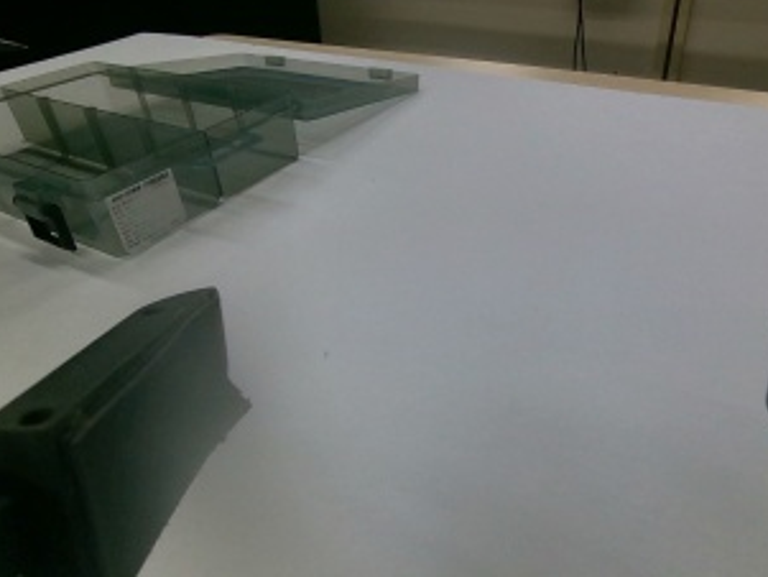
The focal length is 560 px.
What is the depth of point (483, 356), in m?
0.197
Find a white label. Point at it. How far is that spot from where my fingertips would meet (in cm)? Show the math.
Where the fingertips would meet: at (489, 302), depth: about 11.2 cm
White label: at (146, 213), depth: about 25.8 cm
Forward = object depth - fingertip depth = 25.8 - 11.2 = 14.6 cm
Right of the fingertips: about -14.8 cm
Down from the fingertips: about -3.3 cm
Straight-line distance = sqrt(forward^2 + right^2 + down^2) = sqrt(14.6^2 + (-14.8)^2 + (-3.3)^2) = 21.0 cm
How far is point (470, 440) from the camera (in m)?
0.169
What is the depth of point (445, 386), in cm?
18.6
